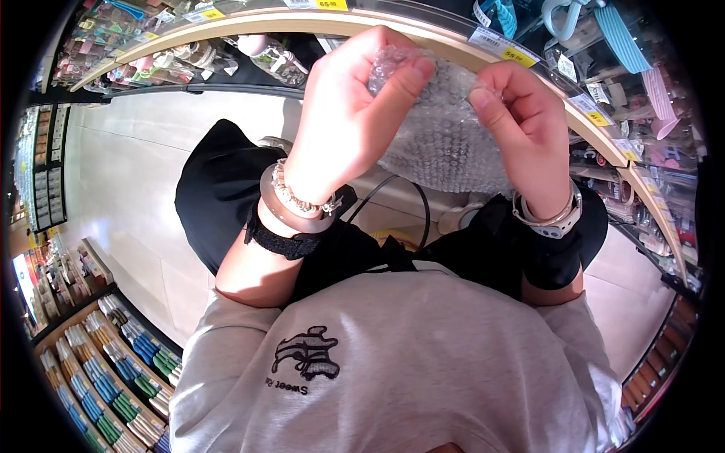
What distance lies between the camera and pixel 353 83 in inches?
4.23

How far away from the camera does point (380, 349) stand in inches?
5.29

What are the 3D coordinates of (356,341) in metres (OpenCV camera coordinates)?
(-0.002, 0.089, 0.146)

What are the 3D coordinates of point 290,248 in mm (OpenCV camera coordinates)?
(-54, 26, 177)

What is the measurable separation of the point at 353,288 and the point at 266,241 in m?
0.09

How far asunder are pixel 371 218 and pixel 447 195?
247mm

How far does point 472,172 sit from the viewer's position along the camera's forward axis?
18.9 cm

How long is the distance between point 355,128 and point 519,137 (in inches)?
3.88

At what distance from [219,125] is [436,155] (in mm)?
381

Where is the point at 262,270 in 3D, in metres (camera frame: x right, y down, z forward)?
(-0.087, 0.050, 0.193)

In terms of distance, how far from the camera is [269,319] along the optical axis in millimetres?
202

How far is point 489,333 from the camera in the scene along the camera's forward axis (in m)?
0.15

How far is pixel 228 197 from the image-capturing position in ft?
0.75

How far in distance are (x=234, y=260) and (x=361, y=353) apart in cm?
15.0

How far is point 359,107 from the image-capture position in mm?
115

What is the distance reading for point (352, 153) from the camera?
12.2 cm

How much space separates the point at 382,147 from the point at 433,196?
1.946 feet

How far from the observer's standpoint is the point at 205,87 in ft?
1.98
